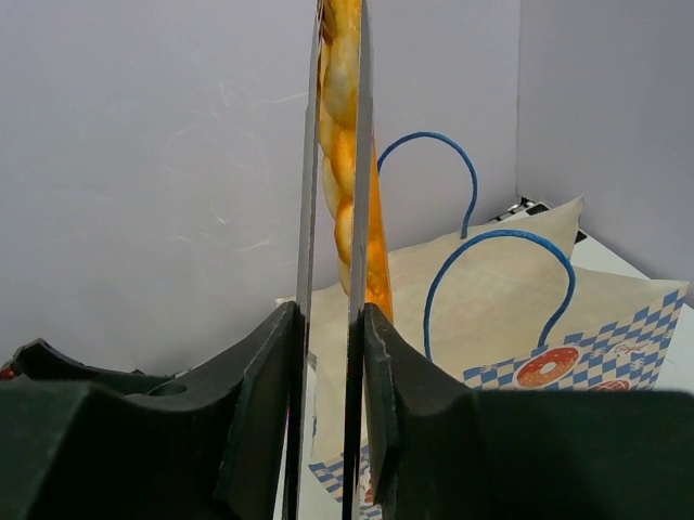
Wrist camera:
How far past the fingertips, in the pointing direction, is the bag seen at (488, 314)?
About 16.1 centimeters.
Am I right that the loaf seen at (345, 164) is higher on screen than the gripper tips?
Yes.
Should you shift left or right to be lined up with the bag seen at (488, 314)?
Right.
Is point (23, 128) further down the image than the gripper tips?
No.
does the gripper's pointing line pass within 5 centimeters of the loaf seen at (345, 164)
Yes.
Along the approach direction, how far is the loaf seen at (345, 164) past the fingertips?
About 5.0 centimeters.
